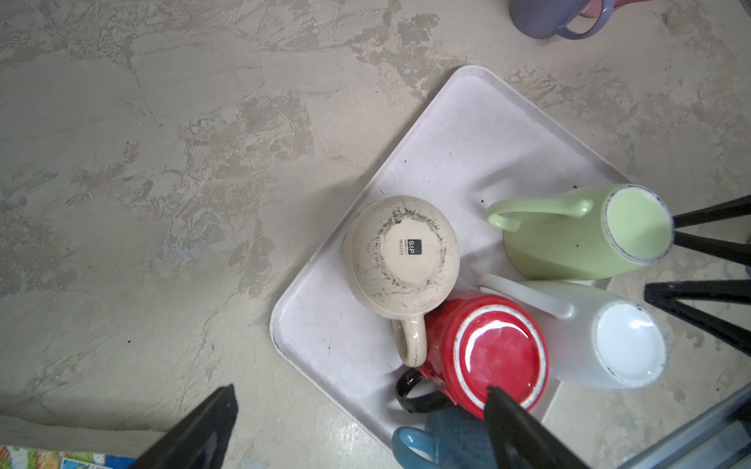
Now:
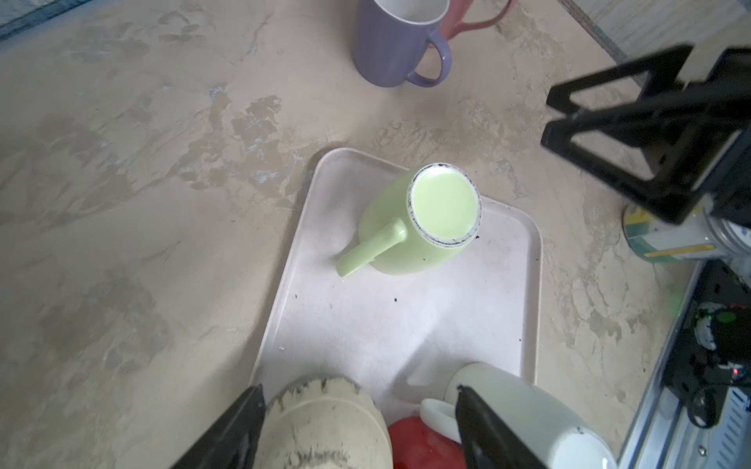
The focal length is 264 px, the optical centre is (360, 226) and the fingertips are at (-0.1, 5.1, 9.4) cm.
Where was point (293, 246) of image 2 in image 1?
[414, 126]
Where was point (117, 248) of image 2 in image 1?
[298, 78]
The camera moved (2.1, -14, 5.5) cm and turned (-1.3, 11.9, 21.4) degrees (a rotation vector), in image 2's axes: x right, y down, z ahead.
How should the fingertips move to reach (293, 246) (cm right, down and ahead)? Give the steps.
In image 1: (414, 126)
Lens distortion: small
With the camera's turn undone = (414, 126) rotated by (1.3, -11.9, -21.4) degrees = (319, 117)
Shift in y = 117 - 246 = -129 px
Pixels from centre = 117 - 226 = -109 px
Depth = (focal length · move down - pixels from centre · move ahead) / shift = (264 · (-14) - (-109) · 5.5) / (-129) = (-3696 - (-599.5)) / (-129) = -3096.5 / (-129) = 24.0 cm
Right of the camera = (x - centre x) · depth / focal length = (293 - 360) · 24.0 / 264 = -6.1 cm
Down from the camera = (y - centre y) · depth / focal length = (246 - 226) · 24.0 / 264 = 1.8 cm
From the fingertips = (right, down, depth) - fingertips = (-6.1, 1.8, 24.0) - (-0.1, 5.1, 9.4) = (-6.0, -3.3, 14.6) cm
Between the fingers? no
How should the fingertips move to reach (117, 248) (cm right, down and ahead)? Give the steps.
In image 1: (298, 78)
Lens distortion: small, but non-square pixels can throw off triangulation
Depth ≈ 22.9 cm
Right of the camera = (x - centre x) · depth / focal length = (117 - 360) · 22.9 / 264 = -21.1 cm
Down from the camera = (y - centre y) · depth / focal length = (248 - 226) · 22.9 / 264 = 1.9 cm
From the fingertips = (right, down, depth) - fingertips = (-21.1, 1.9, 22.9) - (-0.1, 5.1, 9.4) = (-21.0, -3.2, 13.5) cm
Between the fingers? no
